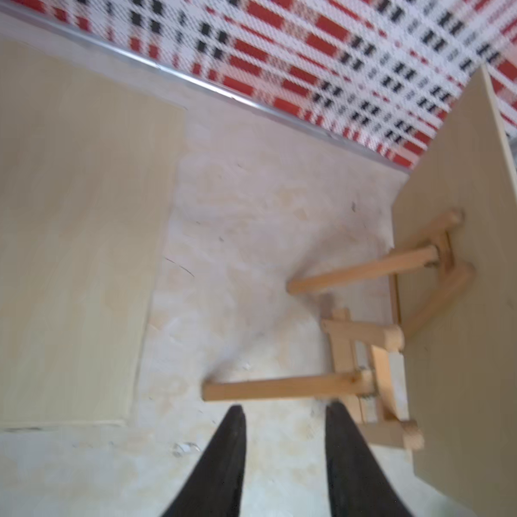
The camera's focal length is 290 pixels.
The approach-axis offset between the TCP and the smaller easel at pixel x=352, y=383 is 12.5 cm.
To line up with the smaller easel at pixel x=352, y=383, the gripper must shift right.
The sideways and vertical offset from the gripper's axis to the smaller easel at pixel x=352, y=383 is 6.3 cm right and 12.8 cm down.
